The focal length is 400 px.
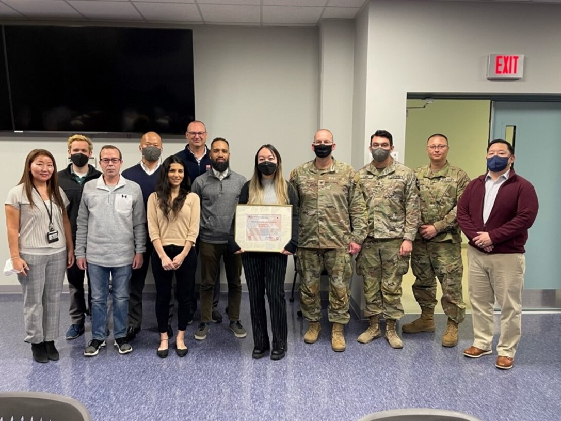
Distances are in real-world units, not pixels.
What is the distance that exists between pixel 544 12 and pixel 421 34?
44.3 inches

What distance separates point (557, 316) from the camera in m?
3.90

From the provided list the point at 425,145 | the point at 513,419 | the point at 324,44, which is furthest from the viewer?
the point at 425,145

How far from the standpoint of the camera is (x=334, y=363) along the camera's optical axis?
293 cm

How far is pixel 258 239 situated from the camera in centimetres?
284

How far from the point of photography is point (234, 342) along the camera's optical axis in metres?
3.28

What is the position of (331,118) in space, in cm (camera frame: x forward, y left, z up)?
(416, -52, 96)

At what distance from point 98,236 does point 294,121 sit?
2.46 m

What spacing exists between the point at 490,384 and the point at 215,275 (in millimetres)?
2122

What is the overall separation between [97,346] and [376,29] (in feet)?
11.5

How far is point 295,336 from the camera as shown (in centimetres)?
338

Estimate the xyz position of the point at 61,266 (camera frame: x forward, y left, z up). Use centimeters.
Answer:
(292, 160, -41)

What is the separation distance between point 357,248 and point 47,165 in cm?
232

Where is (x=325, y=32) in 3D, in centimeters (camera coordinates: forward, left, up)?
(408, -46, 181)

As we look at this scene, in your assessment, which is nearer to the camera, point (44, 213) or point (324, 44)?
point (44, 213)

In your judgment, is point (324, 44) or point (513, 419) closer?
point (513, 419)

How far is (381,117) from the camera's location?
363 centimetres

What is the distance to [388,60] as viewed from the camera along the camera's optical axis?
3.58 m

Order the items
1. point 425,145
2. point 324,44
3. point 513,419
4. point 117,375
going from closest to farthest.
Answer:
point 513,419 → point 117,375 → point 324,44 → point 425,145

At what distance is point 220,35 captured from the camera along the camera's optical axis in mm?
4296

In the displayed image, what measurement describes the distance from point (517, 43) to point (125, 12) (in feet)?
12.0

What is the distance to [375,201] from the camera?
3182mm
